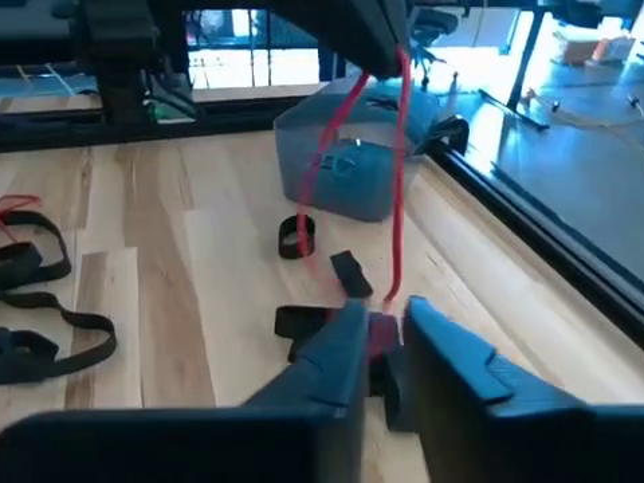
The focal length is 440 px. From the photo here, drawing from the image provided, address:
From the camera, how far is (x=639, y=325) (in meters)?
0.326

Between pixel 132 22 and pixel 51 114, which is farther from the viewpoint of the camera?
pixel 51 114

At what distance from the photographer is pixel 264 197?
47.7cm

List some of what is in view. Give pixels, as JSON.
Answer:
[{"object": "red band", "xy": [396, 160]}]

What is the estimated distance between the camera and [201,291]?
360 millimetres

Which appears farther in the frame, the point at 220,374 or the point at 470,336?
the point at 220,374

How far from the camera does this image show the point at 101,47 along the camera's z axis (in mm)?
485

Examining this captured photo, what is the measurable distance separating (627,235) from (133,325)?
2260mm

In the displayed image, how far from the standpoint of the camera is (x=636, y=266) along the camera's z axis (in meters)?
1.765

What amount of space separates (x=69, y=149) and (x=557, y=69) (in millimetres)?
4624

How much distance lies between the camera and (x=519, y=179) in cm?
233.2

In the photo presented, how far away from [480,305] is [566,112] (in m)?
3.452

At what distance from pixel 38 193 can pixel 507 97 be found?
344.3 cm

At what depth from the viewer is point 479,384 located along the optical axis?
6.2 centimetres

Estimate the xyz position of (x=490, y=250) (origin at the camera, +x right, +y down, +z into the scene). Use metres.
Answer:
(0.166, 0.009, 0.418)

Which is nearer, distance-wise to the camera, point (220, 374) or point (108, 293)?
point (220, 374)

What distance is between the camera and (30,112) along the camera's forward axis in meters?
0.575

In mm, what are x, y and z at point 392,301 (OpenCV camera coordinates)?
(59, 49, 357)
